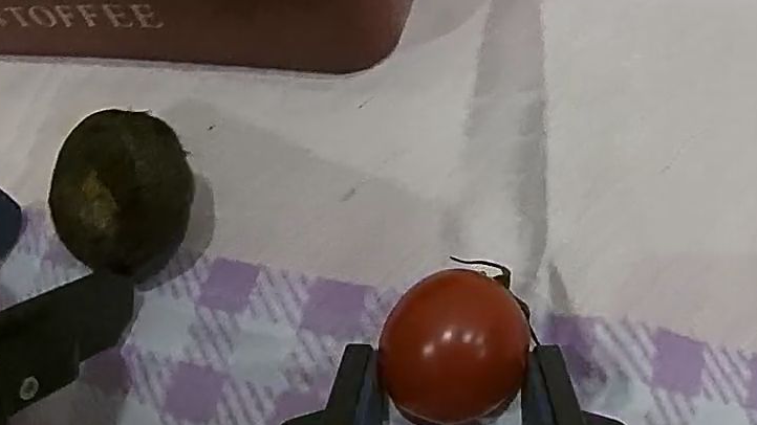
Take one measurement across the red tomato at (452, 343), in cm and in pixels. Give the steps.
Real span ~ 2.9 cm
Edge pixels: (420, 280), (492, 420)
Span in the image = sqrt((492 - 420)**2 + (420 - 280)**2) = 157 px
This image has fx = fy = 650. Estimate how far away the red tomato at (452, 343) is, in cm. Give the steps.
Distance = focal length * real span / span in the image = 650 * 2.9 / 157 = 12.0 cm
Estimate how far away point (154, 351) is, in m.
0.137
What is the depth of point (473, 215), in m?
0.147
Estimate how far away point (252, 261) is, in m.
0.146
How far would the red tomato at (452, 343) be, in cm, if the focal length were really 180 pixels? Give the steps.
Distance = focal length * real span / span in the image = 180 * 2.9 / 157 = 3.3 cm
